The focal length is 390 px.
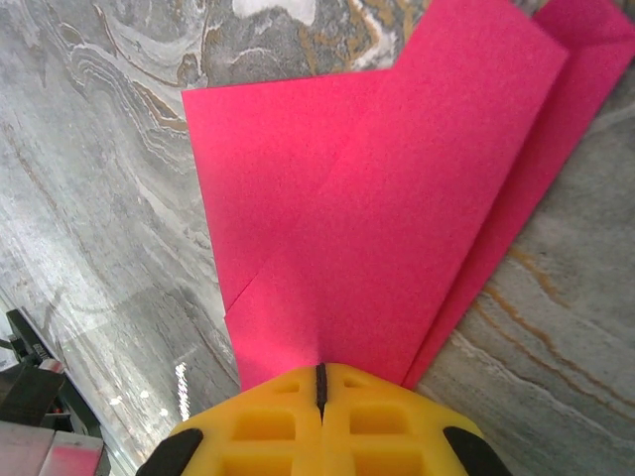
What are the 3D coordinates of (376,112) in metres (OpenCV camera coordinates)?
(0.009, -0.020, 0.063)

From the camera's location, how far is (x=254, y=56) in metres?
0.077

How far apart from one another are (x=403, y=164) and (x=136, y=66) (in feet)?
0.280

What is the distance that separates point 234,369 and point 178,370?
4.8 centimetres

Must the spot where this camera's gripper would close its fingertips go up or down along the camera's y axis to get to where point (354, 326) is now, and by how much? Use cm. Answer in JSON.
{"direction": "up", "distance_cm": 1.7}

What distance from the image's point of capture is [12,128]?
20.5 centimetres

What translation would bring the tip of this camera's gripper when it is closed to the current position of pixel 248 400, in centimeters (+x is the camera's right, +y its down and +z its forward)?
(-1.4, -0.5, -2.0)

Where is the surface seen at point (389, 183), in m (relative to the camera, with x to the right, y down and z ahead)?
(0.012, -0.009, 0.065)

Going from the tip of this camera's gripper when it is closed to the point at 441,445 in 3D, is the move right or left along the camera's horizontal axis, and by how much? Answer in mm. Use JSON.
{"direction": "right", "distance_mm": 17}

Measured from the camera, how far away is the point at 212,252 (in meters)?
0.112

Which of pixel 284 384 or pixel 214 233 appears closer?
pixel 284 384

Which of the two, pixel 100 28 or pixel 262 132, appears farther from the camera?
pixel 100 28

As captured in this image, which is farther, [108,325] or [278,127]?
[108,325]

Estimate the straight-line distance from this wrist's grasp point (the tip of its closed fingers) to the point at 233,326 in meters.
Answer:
0.036

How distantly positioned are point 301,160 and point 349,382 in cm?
4.7

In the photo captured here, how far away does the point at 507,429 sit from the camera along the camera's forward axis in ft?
0.220

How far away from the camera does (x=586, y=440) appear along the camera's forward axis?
0.192 feet

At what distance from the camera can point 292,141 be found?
3.01 inches

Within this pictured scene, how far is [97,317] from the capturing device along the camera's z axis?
8.50 inches

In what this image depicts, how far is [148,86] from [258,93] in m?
0.046

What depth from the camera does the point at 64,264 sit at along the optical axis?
225 millimetres

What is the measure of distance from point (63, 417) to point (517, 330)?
1.351ft

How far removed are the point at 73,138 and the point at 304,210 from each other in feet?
0.407

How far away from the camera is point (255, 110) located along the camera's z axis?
3.17 inches

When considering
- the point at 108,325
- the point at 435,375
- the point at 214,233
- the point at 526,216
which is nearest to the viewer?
the point at 526,216

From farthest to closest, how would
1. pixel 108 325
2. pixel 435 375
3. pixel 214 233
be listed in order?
pixel 108 325 > pixel 214 233 > pixel 435 375

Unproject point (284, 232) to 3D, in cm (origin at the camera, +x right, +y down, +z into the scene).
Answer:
(-0.8, -0.1, 8.7)
